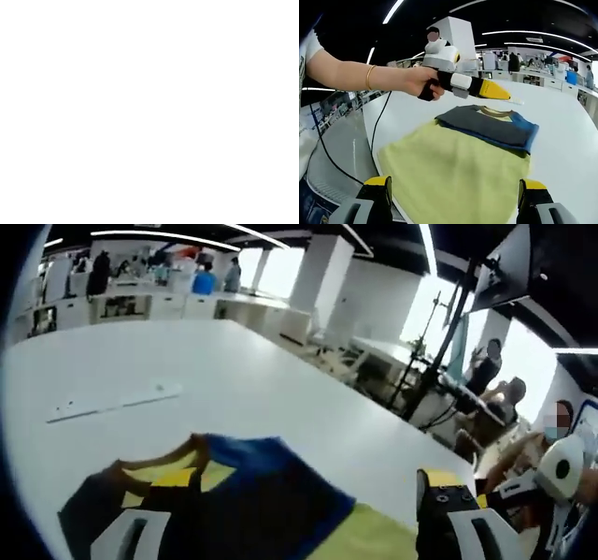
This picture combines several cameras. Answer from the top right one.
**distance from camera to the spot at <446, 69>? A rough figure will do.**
About 208 mm

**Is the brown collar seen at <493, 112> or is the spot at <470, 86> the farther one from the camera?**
The brown collar seen at <493, 112>

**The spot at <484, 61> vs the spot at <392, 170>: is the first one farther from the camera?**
Yes

